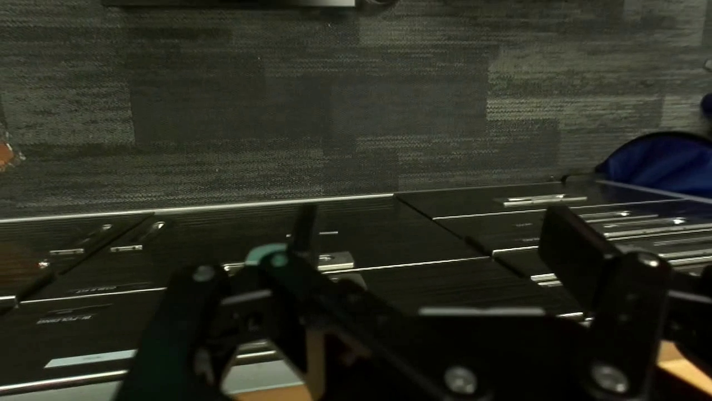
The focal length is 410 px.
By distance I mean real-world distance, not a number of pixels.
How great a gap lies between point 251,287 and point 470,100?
1035mm

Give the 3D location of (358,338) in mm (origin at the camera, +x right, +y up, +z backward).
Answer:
(0, -27, -80)

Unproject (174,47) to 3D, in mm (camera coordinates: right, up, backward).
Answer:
(-412, 349, -920)

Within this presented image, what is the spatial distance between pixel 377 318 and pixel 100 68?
1.05 metres

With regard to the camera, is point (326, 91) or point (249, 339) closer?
point (249, 339)

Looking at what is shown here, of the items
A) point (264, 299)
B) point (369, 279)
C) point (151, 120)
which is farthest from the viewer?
point (151, 120)

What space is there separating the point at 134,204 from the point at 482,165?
0.86 metres

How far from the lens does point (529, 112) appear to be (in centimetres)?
108.5

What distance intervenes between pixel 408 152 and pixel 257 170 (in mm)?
380

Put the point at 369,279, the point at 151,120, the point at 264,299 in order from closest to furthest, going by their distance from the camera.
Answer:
1. the point at 264,299
2. the point at 369,279
3. the point at 151,120

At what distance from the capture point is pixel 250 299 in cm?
11.0

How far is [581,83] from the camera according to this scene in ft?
3.60

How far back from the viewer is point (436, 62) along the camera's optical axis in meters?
1.02

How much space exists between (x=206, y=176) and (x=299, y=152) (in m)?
0.23

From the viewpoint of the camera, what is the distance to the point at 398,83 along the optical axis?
101.4cm

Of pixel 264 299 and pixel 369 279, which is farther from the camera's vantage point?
pixel 369 279

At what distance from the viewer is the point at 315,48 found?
969mm

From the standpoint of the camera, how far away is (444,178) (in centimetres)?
106.8

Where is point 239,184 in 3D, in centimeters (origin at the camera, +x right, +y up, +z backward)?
(-28.4, 4.3, -98.2)

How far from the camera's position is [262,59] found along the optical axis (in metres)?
0.95

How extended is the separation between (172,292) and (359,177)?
3.070ft

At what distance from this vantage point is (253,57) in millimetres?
948
